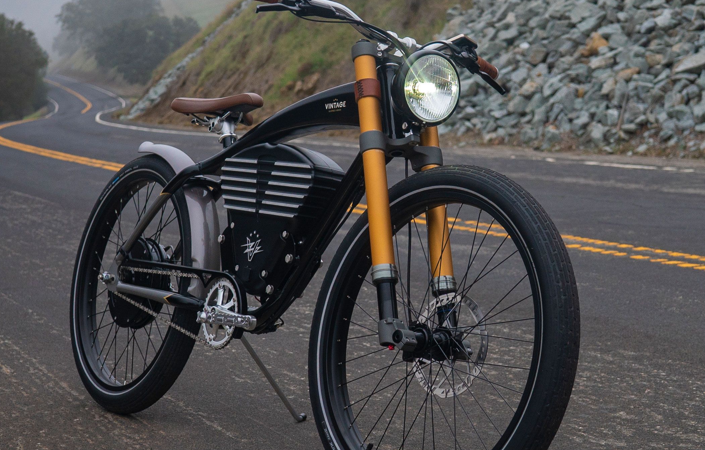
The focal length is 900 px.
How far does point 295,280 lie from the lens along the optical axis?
331cm

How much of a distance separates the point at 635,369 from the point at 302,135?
198cm

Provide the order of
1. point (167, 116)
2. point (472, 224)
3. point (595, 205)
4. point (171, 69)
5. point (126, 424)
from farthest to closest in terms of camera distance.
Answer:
point (171, 69)
point (167, 116)
point (595, 205)
point (126, 424)
point (472, 224)

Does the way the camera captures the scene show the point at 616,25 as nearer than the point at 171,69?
Yes

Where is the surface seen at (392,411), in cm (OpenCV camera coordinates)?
(16, 75, 362)

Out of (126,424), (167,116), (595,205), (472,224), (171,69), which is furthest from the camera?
(171,69)

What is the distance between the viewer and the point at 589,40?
1703 cm

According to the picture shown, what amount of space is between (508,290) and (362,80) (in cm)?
230

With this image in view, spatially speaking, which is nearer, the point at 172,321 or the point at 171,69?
the point at 172,321

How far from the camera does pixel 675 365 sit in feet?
13.9

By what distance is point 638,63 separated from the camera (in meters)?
15.5

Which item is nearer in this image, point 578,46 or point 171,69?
point 578,46

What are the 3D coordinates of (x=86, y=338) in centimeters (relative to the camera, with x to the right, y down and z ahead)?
(-125, 53, 426)

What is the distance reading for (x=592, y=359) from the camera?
436 cm

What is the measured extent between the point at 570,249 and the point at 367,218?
4.22 m

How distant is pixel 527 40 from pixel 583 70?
8.06 ft

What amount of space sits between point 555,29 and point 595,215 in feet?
34.3

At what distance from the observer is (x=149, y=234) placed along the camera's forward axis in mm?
4050

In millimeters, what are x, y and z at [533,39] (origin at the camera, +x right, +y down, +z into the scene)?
(3758, -3853, 18425)

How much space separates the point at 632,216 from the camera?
27.2ft

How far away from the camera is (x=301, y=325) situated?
522 cm

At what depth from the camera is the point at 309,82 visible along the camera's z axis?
26.8 metres

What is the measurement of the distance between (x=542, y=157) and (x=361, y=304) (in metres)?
11.1
